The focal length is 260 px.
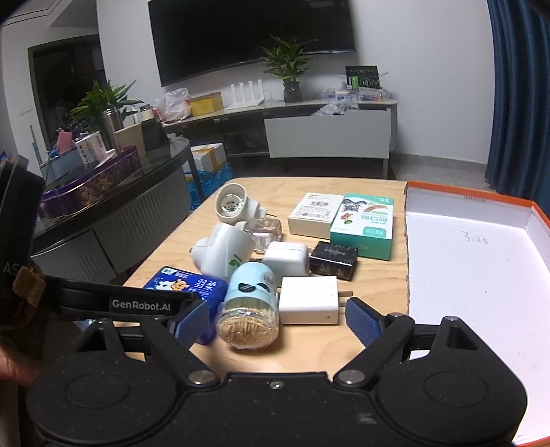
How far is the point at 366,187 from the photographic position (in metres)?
0.417

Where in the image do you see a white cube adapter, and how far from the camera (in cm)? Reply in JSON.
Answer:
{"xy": [285, 258], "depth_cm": 23.4}

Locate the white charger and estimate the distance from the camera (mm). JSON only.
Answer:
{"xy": [308, 300], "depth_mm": 204}

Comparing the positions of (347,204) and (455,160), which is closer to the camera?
(347,204)

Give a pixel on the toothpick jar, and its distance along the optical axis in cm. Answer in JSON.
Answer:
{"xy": [249, 303], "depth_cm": 18.2}

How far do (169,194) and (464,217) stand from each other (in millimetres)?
670

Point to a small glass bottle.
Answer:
(264,230)

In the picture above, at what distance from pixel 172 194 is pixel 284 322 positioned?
577 mm

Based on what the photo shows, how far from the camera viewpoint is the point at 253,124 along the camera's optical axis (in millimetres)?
1307

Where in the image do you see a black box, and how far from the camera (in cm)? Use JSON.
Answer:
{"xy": [333, 259], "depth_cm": 24.9}

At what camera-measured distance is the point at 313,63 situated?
4.120 ft

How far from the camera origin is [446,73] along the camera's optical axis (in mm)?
1014

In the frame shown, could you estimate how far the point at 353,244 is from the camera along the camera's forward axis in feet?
0.878

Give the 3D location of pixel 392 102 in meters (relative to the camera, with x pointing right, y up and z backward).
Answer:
(0.560, 0.689, -1.038)

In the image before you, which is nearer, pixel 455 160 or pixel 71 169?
pixel 71 169

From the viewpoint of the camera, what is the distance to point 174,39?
4.041 ft

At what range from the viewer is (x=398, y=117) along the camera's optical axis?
131.2 centimetres

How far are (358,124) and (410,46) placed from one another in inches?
28.91

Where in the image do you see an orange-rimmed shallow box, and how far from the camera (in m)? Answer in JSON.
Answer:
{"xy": [463, 203], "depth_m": 0.287}

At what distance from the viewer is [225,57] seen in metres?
1.283

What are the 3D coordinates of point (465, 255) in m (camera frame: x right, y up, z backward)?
(0.219, -0.016, -0.243)

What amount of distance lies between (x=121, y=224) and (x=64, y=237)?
0.144m

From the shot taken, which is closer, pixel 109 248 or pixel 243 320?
pixel 243 320
